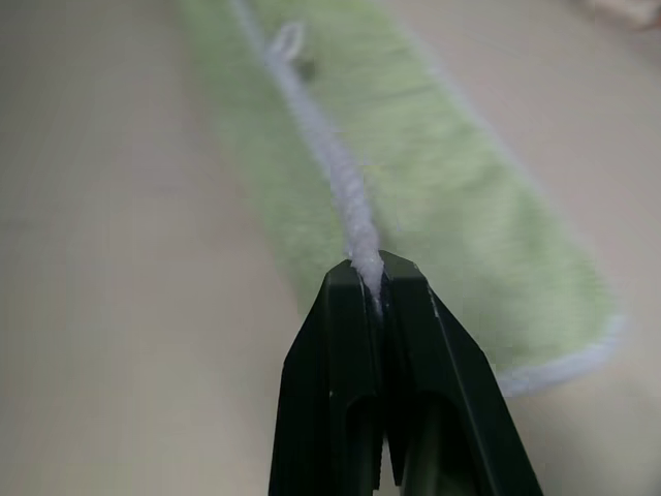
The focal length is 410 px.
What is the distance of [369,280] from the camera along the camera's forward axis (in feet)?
0.265

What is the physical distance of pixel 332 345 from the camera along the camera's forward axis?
0.209 ft

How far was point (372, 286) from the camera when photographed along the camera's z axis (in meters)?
0.080

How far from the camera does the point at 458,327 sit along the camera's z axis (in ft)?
0.230

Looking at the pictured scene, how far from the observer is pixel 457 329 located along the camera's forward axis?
0.069m

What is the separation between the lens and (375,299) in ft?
0.253
